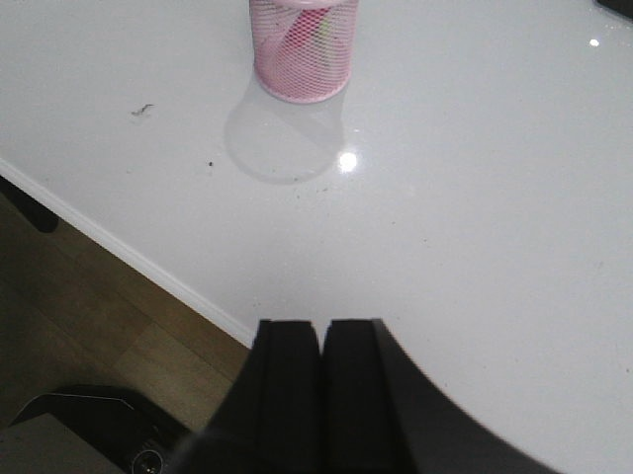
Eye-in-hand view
Please tell me the depth of the spot at pixel x=291, y=28 as seen from the camera. Use centimetres. No need to be exact. 33
the depth at the spot at pixel x=226, y=361? Use centimetres. No need to be exact. 106
In this picture, how far from the camera is the spot at pixel x=386, y=55? Use centimetres. No need to be exact. 42
What distance is the spot at pixel x=67, y=307 from the camera at? Use centimetres. No need to be exact. 110
dist the spot at pixel x=291, y=28 to the spot at pixel x=67, y=307? Use centimetres. No need to be exact. 99
How far does the camera sit from the spot at pixel x=546, y=323? Use centimetres. No need to be exact. 32
Along the viewing direction, how far away is the spot at pixel x=571, y=367? Use centimetres. No need to be exact. 31
